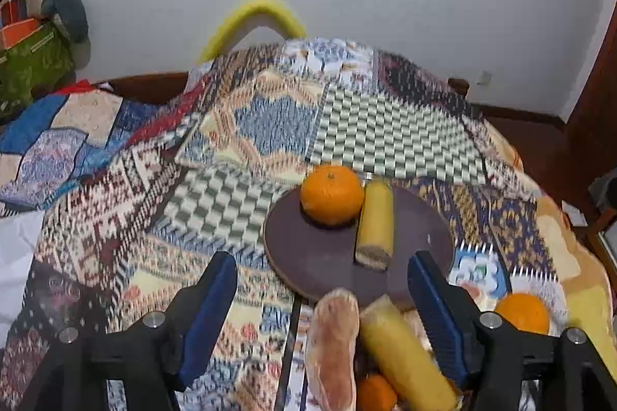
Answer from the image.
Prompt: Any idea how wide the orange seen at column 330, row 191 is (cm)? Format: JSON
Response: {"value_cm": 6.5}

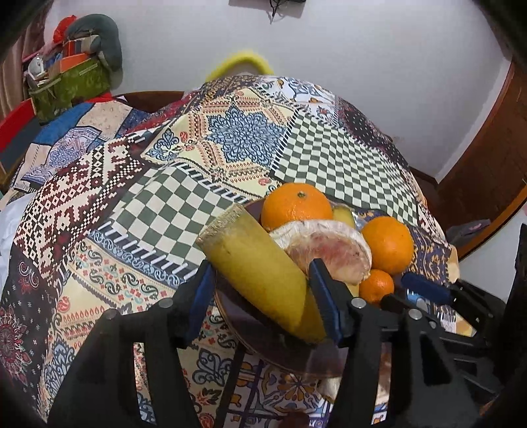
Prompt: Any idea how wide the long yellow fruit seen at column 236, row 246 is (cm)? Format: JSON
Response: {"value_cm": 3.3}

